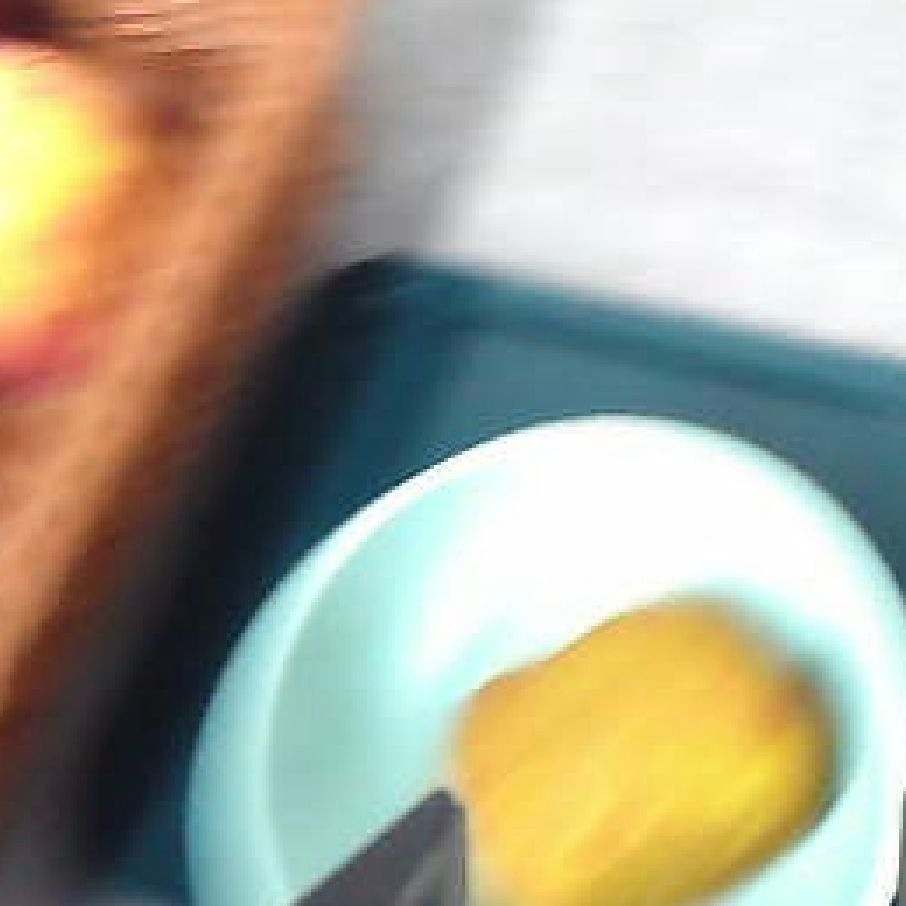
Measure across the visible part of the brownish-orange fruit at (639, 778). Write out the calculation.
Real size ≈ 4.9 cm
Edges: (571, 645), (702, 900)
Size in pixels = √((702 − 571)² + (900 − 645)²) = 287 px
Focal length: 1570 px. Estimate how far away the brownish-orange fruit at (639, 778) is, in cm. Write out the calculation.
Distance = focal length × real size / size in pixels = 1570 × 4.9 / 287 = 26.8 cm
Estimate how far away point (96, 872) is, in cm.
33.4
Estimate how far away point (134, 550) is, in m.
0.360
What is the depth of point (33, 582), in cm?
30.1
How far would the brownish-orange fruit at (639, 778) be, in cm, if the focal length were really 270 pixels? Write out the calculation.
Distance = focal length × real size / size in pixels = 270 × 4.9 / 287 = 4.6 cm
